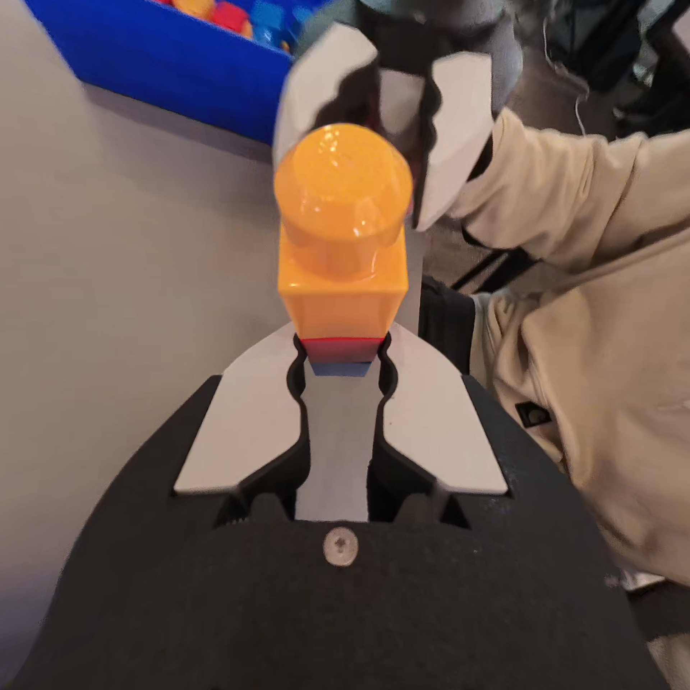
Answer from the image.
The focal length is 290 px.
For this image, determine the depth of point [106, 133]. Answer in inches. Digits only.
12.0
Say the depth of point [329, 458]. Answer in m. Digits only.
0.257
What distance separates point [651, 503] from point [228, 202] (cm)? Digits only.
53.7
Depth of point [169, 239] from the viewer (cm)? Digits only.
28.5
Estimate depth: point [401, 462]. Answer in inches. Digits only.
2.6
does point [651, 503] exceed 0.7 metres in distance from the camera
no
